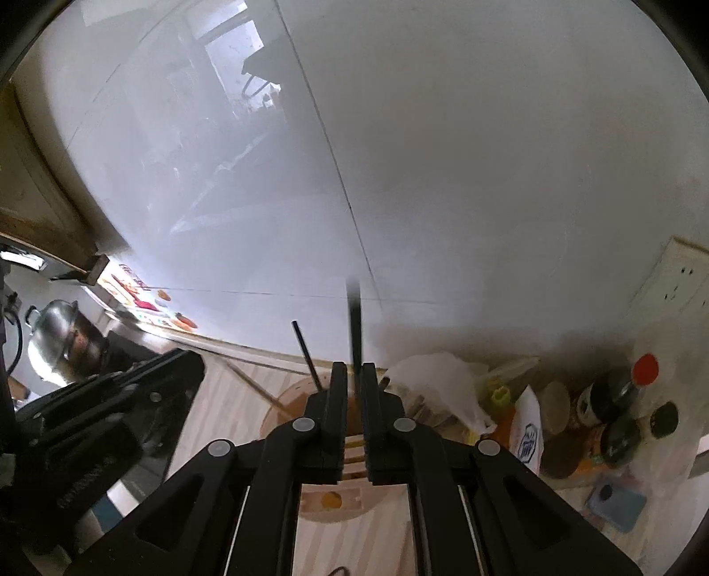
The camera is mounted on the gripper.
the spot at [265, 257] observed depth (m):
0.284
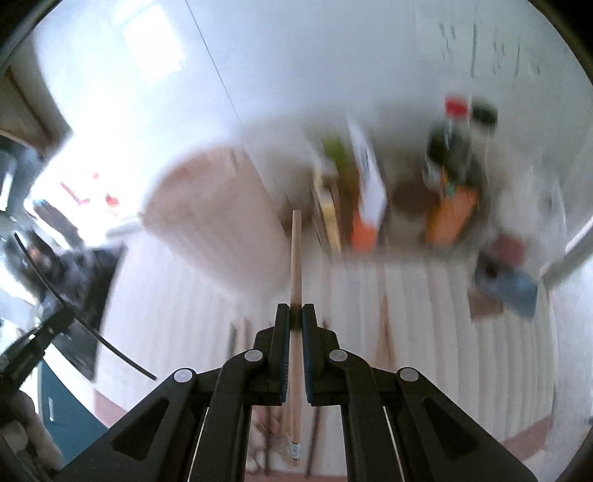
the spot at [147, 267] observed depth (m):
0.362
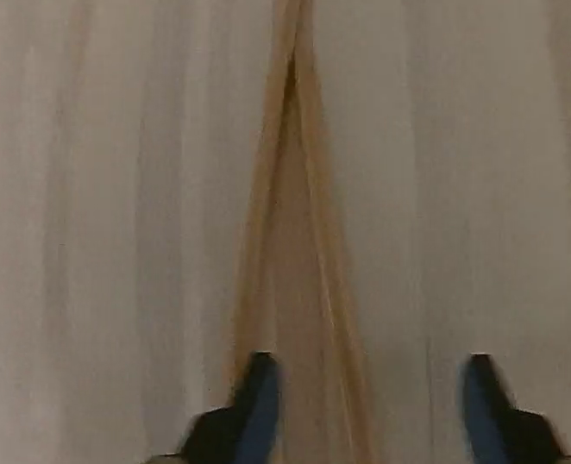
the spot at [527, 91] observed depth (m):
0.136
